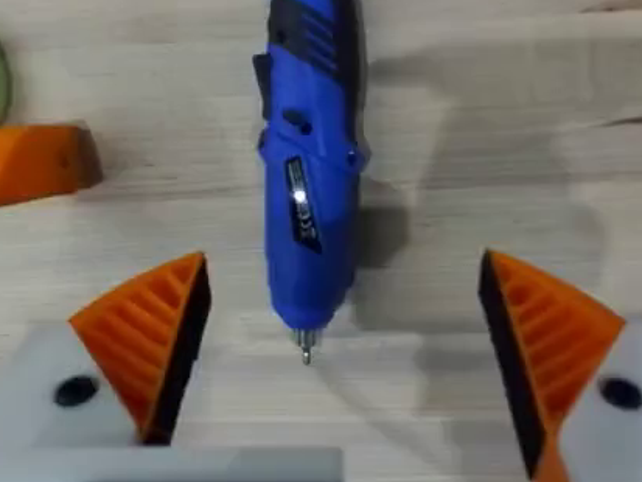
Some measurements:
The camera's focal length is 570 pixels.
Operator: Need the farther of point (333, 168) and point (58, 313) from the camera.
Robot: Point (58, 313)
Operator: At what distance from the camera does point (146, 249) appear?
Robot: Approximately 0.354 m
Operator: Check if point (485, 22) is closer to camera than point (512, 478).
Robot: Yes
